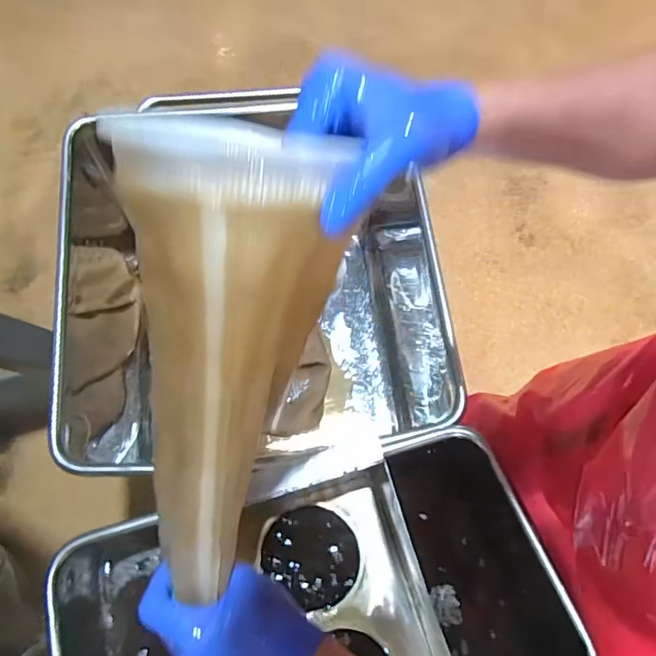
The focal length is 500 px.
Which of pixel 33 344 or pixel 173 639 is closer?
pixel 173 639

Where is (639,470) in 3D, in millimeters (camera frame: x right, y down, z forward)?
(281, 129, 451)

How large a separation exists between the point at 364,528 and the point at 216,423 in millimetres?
686

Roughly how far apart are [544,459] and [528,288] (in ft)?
4.062

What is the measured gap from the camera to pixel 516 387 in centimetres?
162.0

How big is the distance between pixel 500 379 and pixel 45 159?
175.0 centimetres

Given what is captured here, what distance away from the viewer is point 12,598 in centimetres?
123.5

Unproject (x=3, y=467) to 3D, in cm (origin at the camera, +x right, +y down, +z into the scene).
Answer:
(-95.5, 40.9, 147.0)

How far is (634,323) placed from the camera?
1.796m

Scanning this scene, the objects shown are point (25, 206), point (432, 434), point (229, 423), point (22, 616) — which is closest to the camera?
point (229, 423)

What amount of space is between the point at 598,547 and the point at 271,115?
0.926m

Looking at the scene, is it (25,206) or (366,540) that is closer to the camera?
(366,540)

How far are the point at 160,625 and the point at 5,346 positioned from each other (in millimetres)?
856

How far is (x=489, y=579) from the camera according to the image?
90.4 centimetres

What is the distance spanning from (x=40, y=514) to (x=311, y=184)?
5.289ft

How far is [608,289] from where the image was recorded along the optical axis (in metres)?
1.867

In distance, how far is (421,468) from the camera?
954mm

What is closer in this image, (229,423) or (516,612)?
(229,423)

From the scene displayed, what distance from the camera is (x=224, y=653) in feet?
1.257

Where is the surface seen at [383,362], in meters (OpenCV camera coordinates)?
(0.157, 0.098, 1.413)

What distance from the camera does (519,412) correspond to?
0.802 metres

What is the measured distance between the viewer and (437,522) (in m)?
0.938

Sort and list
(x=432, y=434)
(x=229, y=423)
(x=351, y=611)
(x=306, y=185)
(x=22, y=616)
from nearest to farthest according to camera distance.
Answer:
(x=306, y=185)
(x=229, y=423)
(x=432, y=434)
(x=351, y=611)
(x=22, y=616)
